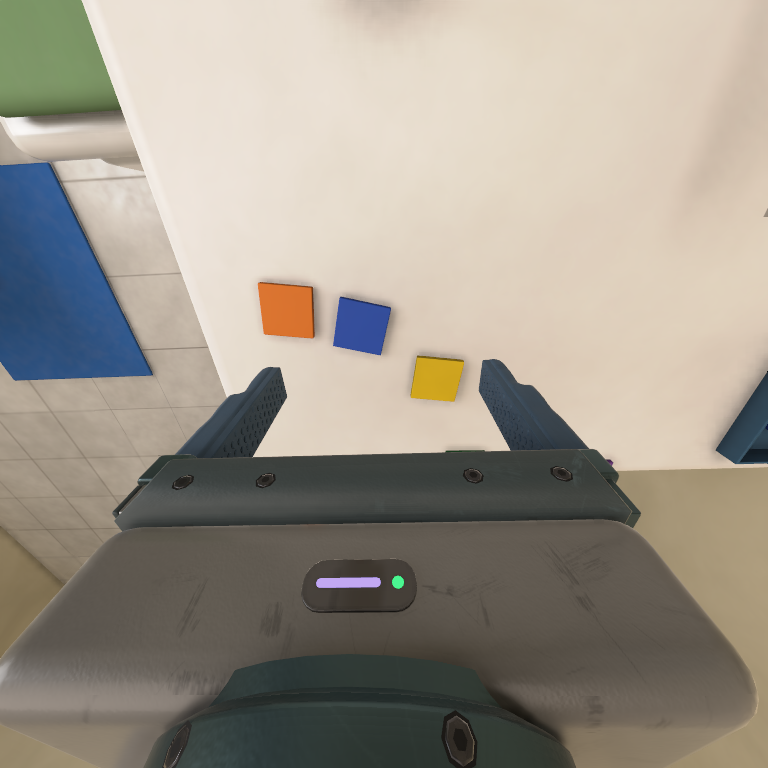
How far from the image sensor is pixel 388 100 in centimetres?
18.4

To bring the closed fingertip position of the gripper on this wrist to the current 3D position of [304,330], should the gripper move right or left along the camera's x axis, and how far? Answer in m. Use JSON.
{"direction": "left", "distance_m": 0.068}

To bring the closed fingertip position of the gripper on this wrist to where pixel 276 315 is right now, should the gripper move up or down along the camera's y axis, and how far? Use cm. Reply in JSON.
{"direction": "up", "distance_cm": 5.5}

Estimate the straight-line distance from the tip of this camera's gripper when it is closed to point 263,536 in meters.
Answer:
0.114

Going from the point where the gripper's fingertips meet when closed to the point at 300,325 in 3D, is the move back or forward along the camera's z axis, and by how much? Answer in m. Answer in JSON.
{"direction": "forward", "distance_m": 0.086}

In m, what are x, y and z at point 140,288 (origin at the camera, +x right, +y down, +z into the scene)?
(-0.946, -0.371, 1.122)

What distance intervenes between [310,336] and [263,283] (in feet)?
0.182

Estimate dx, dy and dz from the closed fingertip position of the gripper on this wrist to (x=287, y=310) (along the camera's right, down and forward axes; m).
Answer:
(-0.080, -0.059, 0.080)

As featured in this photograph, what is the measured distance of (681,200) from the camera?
0.681 ft

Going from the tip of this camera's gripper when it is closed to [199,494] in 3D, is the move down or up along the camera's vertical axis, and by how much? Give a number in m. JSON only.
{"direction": "down", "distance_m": 0.029}

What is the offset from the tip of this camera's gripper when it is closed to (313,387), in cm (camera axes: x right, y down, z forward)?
(-6.8, 0.6, 12.3)

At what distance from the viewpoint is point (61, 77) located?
457mm

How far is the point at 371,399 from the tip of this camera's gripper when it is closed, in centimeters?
13.1

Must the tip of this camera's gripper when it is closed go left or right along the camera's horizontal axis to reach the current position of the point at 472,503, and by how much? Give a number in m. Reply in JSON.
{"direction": "right", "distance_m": 0.021}

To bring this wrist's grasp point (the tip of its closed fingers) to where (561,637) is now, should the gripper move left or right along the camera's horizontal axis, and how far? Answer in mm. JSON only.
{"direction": "right", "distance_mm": 27}

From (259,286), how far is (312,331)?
54 millimetres

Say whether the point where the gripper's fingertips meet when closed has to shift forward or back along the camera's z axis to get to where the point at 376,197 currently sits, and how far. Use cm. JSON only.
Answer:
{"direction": "forward", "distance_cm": 4.5}

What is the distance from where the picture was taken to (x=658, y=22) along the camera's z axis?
166 millimetres

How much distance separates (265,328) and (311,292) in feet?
0.176

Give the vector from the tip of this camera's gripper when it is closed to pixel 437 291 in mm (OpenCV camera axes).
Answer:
(46, -74, 77)
